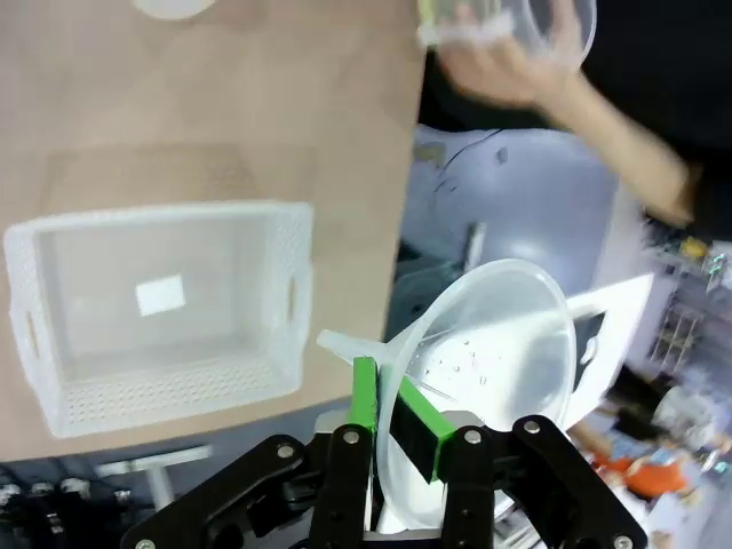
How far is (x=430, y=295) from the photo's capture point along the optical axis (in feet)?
4.37

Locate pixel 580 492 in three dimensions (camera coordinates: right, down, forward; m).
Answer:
(0.049, 0.049, 0.079)

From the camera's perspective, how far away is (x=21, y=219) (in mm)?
293

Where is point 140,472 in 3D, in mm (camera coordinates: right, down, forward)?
(-930, 786, 1393)

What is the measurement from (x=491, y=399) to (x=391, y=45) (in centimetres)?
43.4

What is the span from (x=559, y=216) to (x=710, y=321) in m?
2.78

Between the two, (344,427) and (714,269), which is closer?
(344,427)

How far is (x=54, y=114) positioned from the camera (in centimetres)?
28.3

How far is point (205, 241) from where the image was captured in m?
0.42

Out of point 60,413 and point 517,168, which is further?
point 517,168

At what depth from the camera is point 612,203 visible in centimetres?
277.0

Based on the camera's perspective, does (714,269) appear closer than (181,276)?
No

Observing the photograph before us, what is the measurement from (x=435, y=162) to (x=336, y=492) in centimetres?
173.6

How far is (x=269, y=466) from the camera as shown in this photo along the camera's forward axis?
3.68 inches

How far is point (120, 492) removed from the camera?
4.454 ft

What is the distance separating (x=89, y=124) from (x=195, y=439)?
1.55 metres

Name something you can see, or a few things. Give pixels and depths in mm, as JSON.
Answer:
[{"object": "funnel", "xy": [486, 353], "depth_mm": 184}]

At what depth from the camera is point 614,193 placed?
8.891ft
